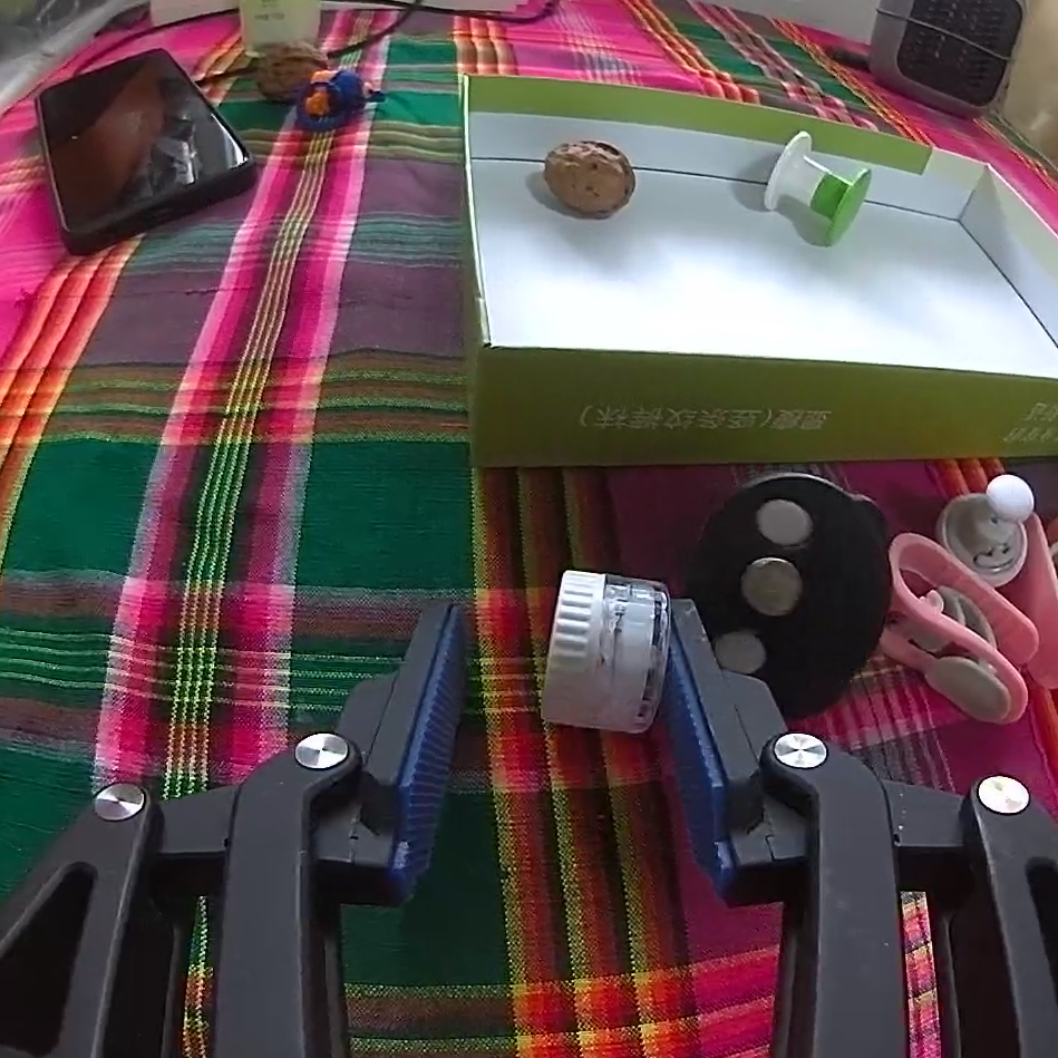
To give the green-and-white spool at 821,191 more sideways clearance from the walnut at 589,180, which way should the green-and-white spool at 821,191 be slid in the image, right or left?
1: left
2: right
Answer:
2
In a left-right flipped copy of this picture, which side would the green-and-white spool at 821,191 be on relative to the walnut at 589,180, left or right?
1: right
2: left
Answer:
2
